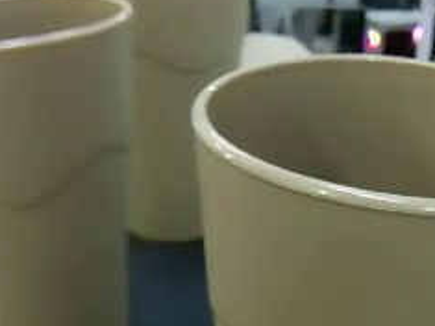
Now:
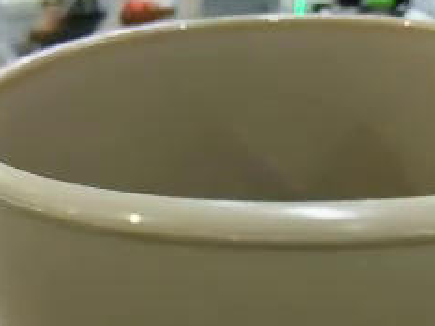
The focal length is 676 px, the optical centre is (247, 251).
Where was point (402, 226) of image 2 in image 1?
moved
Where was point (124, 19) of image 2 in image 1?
out of view
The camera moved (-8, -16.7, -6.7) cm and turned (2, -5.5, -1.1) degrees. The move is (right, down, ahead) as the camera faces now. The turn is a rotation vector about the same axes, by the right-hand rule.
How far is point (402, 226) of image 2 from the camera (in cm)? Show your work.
Same point in image 1: it moved, so can't triangulate
Depth by eye: about 4.8 cm
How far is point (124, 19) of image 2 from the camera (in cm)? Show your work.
Same point in image 1: out of view, so can't triangulate
Depth by eye: about 204.6 cm
